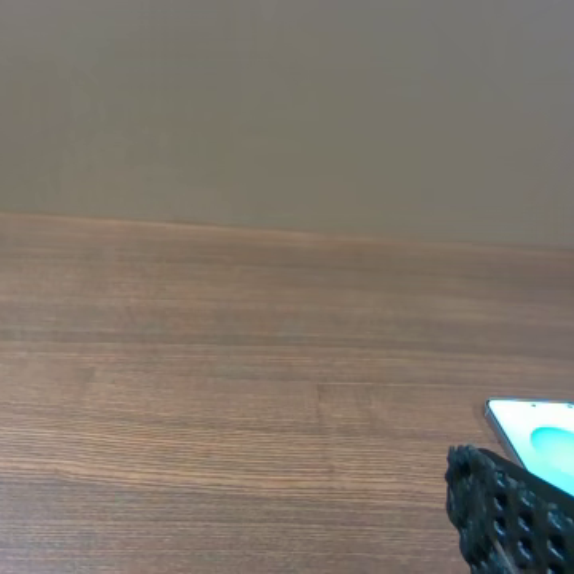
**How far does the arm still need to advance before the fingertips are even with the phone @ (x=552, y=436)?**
7.6 inches

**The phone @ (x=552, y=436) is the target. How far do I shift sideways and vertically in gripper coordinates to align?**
8.8 inches right, 6.5 inches down

